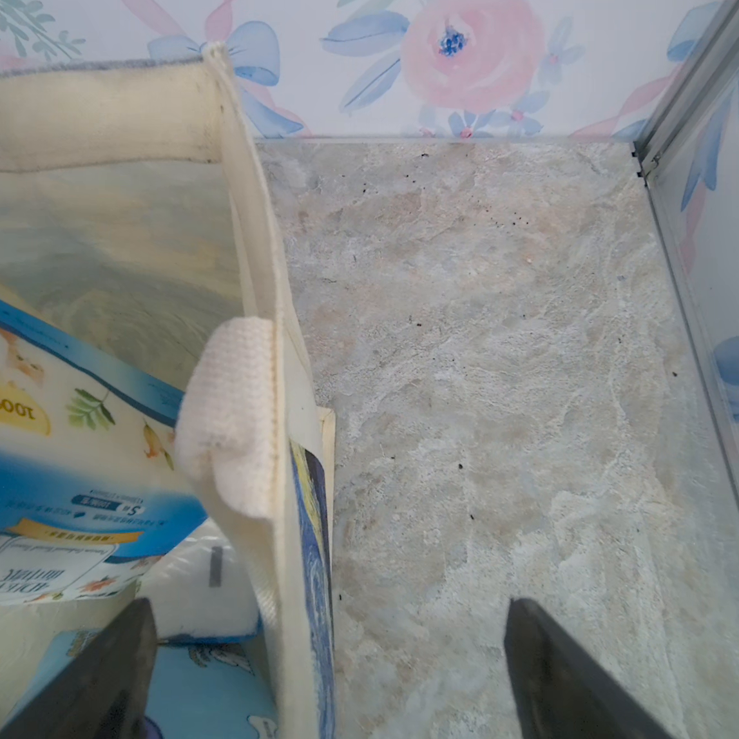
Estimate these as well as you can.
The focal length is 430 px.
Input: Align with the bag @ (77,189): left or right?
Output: Left.
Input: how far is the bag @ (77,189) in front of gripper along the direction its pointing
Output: About 0.110 metres.
